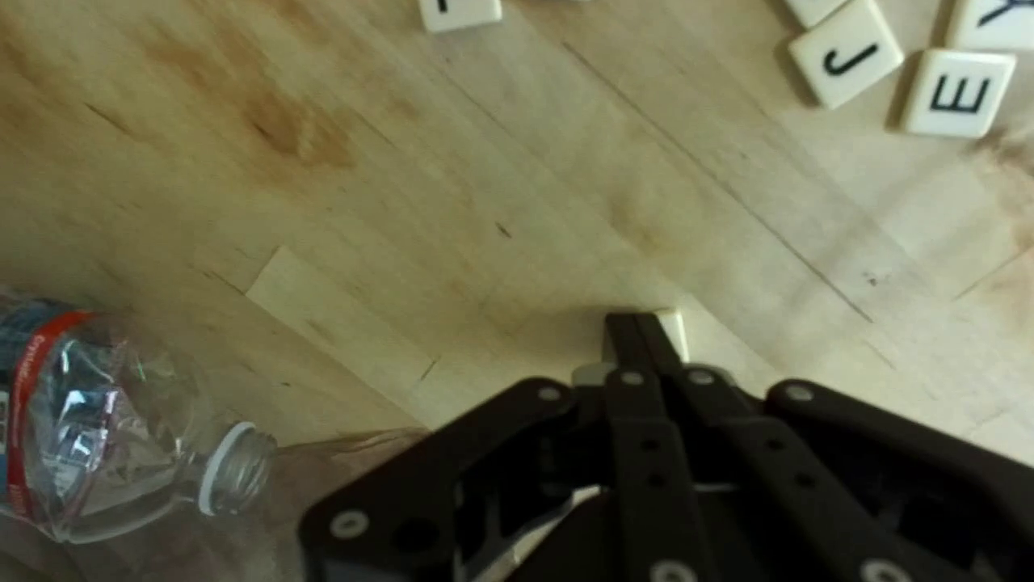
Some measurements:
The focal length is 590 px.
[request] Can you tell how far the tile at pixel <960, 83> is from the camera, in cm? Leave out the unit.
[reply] 13.5
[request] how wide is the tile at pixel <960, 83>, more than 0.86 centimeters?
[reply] Yes
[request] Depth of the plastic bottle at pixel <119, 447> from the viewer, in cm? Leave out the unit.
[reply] 16.7
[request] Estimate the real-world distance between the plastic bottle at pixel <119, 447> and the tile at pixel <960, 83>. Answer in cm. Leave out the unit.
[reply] 23.4
